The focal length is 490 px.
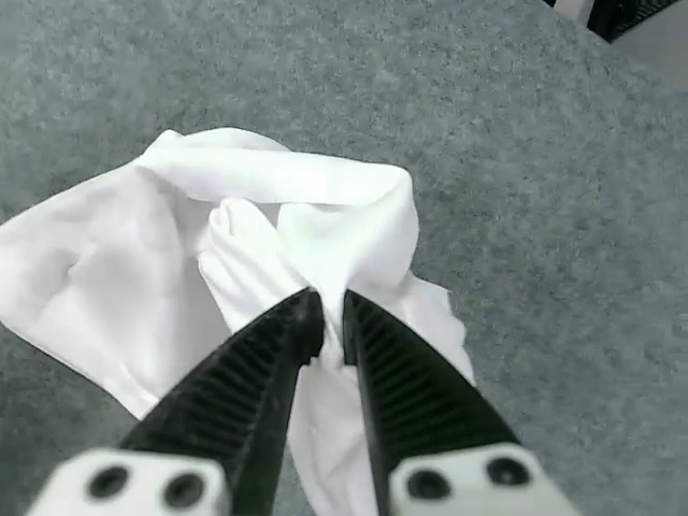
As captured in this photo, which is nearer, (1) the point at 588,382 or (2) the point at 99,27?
(2) the point at 99,27

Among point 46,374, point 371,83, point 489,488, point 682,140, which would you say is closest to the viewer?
point 489,488

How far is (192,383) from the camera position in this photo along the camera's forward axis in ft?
0.32

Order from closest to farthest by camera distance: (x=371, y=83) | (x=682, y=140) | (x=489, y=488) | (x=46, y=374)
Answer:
(x=489, y=488) < (x=46, y=374) < (x=371, y=83) < (x=682, y=140)

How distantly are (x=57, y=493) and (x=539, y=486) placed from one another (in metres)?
0.07

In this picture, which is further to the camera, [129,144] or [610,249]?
[610,249]

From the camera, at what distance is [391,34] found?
1.082 feet

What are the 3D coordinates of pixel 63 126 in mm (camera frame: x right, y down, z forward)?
(-159, -72, 284)

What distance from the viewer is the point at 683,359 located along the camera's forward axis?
365mm

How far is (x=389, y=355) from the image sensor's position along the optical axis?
0.11m

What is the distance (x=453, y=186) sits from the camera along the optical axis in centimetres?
33.2

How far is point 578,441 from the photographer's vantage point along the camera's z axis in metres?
0.34

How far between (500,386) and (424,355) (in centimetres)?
25.1

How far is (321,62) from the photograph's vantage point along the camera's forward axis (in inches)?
12.52

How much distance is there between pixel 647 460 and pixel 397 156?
28.6 centimetres

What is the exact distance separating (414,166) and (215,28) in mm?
153

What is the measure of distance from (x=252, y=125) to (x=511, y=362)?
233mm

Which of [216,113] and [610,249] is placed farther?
[610,249]

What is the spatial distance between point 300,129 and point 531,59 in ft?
0.58

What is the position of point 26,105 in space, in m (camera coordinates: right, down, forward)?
(-0.179, -0.083, 0.281)

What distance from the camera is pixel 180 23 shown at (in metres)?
0.30

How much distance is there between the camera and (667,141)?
1.219ft

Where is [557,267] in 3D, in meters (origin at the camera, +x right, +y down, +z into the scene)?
(0.155, 0.011, 0.347)
